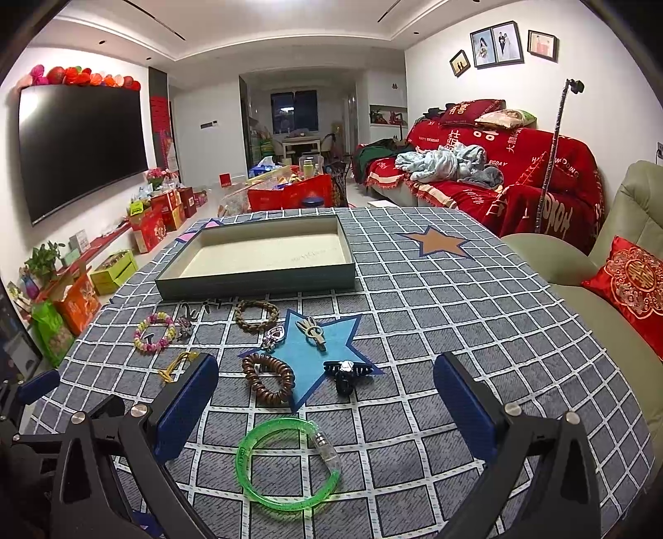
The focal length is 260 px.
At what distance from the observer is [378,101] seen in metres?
3.851

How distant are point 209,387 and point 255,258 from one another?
34.2 cm

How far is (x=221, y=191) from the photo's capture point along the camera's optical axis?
103.9 cm

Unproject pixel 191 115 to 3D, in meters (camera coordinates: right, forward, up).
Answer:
(-2.565, 3.615, 3.230)

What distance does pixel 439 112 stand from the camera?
84.60 inches

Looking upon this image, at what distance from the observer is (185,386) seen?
79 millimetres

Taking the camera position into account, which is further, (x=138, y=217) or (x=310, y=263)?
(x=138, y=217)

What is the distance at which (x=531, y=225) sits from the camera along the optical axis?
702mm

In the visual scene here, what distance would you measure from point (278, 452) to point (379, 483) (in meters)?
0.078

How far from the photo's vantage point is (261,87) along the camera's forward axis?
4320mm

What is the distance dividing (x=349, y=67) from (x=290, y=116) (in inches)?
73.47

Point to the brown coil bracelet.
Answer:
[268,375]

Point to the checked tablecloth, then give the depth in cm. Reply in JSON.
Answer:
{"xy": [477, 332], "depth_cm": 24.9}

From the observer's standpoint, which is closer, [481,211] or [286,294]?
[286,294]

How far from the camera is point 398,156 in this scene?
5.936 feet

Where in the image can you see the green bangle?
(290, 464)

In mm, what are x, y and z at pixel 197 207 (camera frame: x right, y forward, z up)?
(-1725, 3060, 1028)

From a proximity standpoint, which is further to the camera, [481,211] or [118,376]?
[481,211]

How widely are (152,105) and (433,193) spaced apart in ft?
12.617

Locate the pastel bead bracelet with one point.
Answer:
(154, 333)

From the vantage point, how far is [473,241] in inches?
18.07
